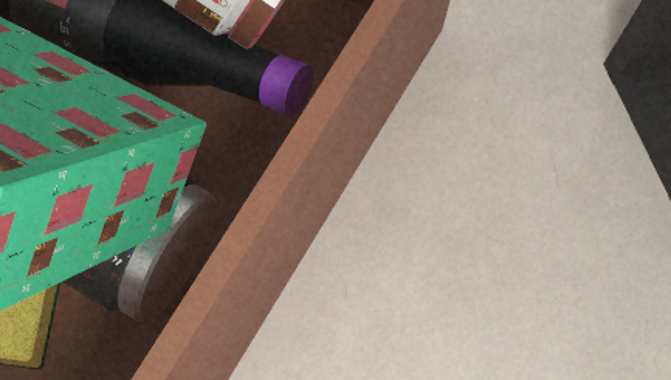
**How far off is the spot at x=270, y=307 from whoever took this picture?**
24.7 inches

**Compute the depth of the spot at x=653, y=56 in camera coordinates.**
26.2 inches

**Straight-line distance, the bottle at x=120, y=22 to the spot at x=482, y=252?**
10.3 inches

